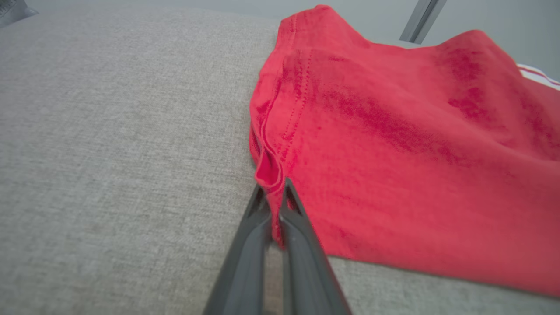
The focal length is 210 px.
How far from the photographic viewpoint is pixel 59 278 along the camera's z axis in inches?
2.83

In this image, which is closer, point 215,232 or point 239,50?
point 215,232

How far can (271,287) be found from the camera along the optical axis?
0.256 feet

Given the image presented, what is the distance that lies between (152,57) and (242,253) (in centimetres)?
17.1

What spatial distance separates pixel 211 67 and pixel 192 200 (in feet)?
0.368

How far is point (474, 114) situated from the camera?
152 mm

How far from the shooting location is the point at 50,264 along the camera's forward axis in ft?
0.243

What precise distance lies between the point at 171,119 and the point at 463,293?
0.535 ft

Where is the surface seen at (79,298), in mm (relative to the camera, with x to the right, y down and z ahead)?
(-70, 46, 70)

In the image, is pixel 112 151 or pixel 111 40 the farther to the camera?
pixel 111 40

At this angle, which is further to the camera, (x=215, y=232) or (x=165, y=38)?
(x=165, y=38)

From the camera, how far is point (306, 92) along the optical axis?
0.432ft

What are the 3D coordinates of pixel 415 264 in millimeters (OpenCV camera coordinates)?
(56, 40, 87)

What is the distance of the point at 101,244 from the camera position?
0.080 metres

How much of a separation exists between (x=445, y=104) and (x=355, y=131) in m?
0.099

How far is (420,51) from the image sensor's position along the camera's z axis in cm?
20.9

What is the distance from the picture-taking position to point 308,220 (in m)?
0.077

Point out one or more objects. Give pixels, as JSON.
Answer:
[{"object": "red hem", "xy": [269, 170]}]
